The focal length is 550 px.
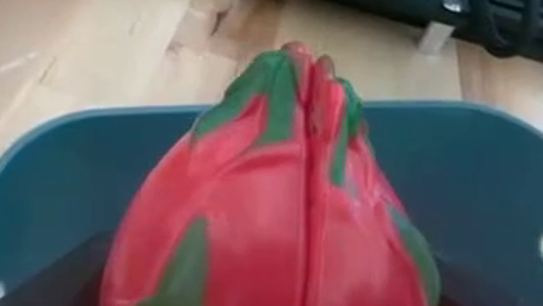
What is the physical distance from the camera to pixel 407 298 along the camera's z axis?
7.6cm

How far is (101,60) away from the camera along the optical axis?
23.2cm

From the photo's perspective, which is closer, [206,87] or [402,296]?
[402,296]

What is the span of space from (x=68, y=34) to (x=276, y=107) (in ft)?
0.62

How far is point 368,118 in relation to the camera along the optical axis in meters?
0.16

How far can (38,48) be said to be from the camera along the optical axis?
22.7 cm

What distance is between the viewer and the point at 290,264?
6.7cm

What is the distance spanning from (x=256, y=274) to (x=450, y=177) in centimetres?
12.7

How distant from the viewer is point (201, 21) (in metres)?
0.27

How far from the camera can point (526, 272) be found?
17.2 cm

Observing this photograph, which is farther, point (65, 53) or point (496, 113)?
point (65, 53)

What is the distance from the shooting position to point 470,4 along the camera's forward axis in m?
0.29

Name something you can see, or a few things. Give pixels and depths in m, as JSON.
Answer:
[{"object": "red dragon fruit", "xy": [269, 269], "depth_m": 0.067}]

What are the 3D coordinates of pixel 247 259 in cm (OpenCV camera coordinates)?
(-0.3, 1.3, 6.7)

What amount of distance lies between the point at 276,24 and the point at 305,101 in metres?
0.20

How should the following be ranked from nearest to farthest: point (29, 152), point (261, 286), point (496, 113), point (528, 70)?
point (261, 286), point (29, 152), point (496, 113), point (528, 70)

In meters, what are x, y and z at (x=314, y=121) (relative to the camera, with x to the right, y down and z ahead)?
(0.006, -0.004, 0.079)

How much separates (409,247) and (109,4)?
0.729 feet
